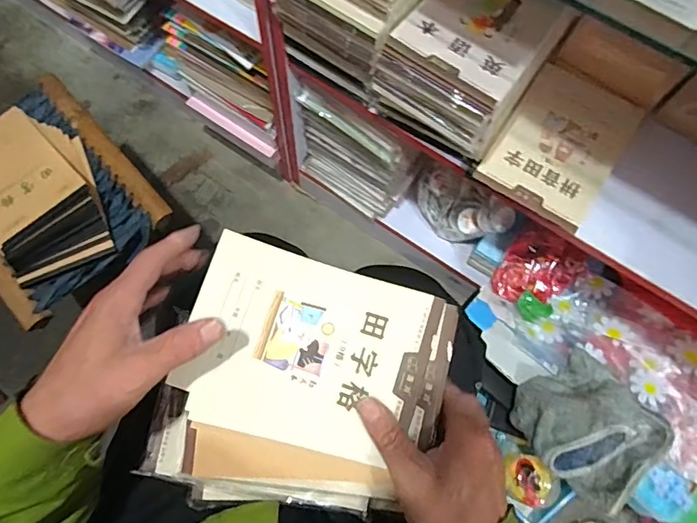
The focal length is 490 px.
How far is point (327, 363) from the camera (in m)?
0.383
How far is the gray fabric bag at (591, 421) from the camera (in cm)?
69.4
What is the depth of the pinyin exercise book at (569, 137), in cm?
60.1
